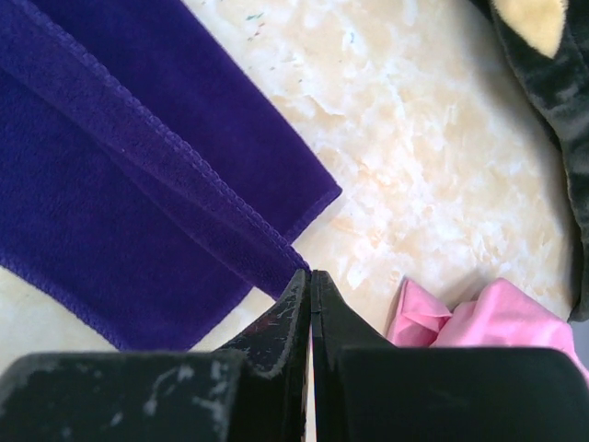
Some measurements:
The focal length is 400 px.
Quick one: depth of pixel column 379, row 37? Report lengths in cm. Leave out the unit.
26
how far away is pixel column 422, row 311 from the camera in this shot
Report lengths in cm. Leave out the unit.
25
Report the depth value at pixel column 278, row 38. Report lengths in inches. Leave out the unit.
9
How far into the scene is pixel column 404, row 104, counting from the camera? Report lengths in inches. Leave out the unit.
11
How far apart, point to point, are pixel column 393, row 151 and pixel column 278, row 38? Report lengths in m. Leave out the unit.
0.10
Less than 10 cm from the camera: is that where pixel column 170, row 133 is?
no
